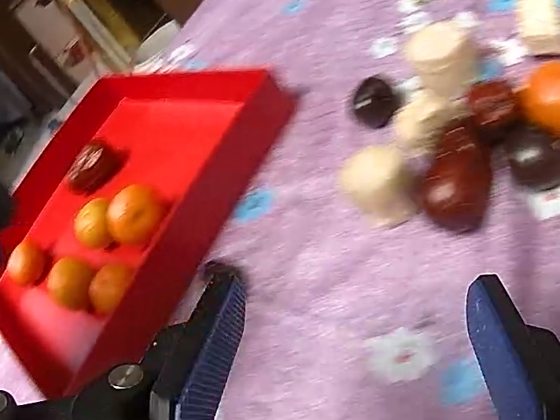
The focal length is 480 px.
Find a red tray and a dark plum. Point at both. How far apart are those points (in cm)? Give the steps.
Red tray: pixel (196, 126), depth ≈ 34.4 cm
Dark plum: pixel (374, 102), depth ≈ 25.1 cm
Offset in the image plane ≈ 12.7 cm
Depth offset = 34.4 - 25.1 = 9.3 cm
Straight-line distance = sqrt(offset in the image plane^2 + depth offset^2) = sqrt(12.7^2 + 9.3^2) = 15.7 cm
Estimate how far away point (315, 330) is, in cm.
19.5
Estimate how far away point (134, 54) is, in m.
2.10
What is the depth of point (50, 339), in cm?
26.3
